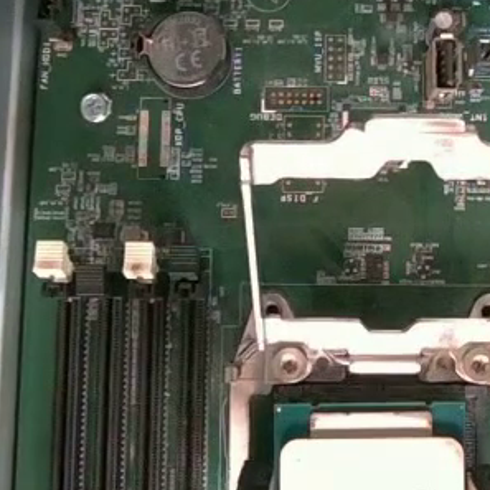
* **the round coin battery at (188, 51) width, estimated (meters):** 0.021
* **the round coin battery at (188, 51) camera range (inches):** 6.6
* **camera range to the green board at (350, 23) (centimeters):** 17.4
